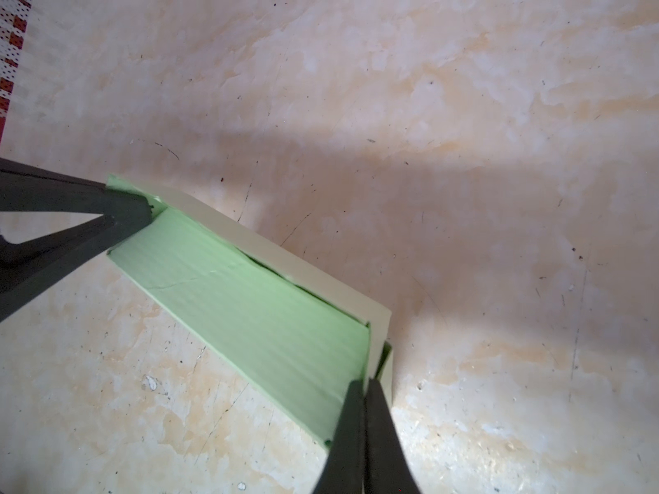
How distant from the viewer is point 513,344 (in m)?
0.155

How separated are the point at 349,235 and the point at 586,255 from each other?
0.485ft

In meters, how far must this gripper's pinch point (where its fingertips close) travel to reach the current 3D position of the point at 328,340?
0.024

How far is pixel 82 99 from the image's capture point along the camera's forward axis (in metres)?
0.403

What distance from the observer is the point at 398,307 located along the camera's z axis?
0.188 metres

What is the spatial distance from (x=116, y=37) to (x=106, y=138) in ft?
0.429

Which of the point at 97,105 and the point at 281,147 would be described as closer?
the point at 281,147

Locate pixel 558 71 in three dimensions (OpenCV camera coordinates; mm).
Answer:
(146, -105, 159)

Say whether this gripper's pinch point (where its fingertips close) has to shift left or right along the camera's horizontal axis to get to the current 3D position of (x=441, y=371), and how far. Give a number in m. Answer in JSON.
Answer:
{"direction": "right", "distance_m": 0.062}

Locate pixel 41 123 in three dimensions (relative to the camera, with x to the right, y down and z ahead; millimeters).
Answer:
(-406, -165, 442)

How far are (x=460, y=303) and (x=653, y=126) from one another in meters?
0.143

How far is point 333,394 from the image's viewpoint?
100 millimetres

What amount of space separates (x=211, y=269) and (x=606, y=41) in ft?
0.849

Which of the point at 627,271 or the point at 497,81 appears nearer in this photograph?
the point at 627,271

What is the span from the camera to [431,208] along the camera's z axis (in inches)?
7.30

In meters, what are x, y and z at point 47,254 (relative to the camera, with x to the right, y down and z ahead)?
(-0.133, 0.003, 0.149)

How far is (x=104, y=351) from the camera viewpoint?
32.0 centimetres

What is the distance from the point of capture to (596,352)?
138 millimetres

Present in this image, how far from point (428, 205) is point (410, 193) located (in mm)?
15

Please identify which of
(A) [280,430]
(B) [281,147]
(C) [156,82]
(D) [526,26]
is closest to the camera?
(D) [526,26]

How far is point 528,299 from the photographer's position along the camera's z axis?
0.506 ft

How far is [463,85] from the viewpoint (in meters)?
0.184

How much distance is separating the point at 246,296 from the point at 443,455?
0.151 meters

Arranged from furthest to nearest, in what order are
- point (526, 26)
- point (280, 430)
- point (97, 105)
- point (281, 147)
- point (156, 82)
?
point (97, 105) → point (156, 82) → point (281, 147) → point (280, 430) → point (526, 26)

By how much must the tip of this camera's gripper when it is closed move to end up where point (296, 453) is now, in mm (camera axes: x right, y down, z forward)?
(-32, 93, 116)

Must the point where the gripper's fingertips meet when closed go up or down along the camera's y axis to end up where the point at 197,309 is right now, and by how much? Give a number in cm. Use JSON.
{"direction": "up", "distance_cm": 2.2}
